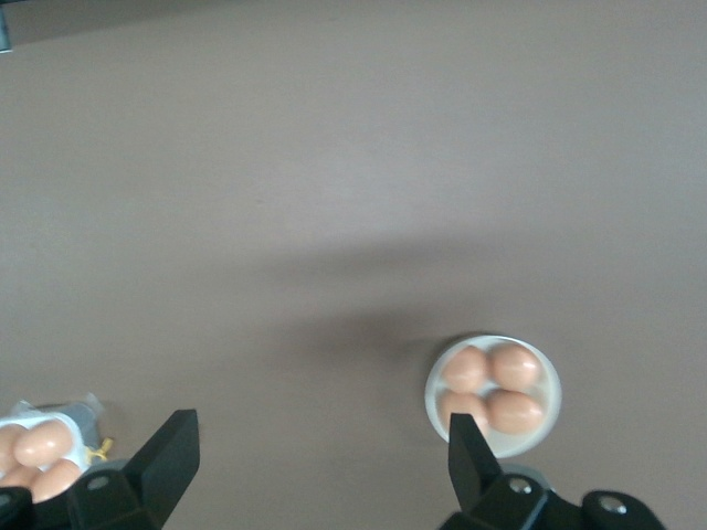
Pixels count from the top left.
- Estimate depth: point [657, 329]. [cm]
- 43.0 cm.
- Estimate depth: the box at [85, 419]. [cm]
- 45.0 cm.
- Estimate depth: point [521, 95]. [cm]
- 41.0 cm.
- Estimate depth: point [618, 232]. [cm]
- 42.1 cm.
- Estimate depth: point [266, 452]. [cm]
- 46.4 cm.
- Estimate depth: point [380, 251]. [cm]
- 43.3 cm.
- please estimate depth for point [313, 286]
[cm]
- I'd estimate 44.0 cm.
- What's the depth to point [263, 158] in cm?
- Maybe 42.8 cm.
